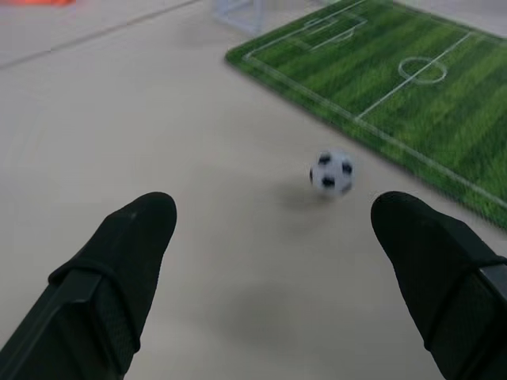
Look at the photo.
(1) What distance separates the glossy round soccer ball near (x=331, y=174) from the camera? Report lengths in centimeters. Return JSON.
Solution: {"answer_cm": 16.0}
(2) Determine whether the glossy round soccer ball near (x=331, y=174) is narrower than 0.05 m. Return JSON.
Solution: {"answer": true}
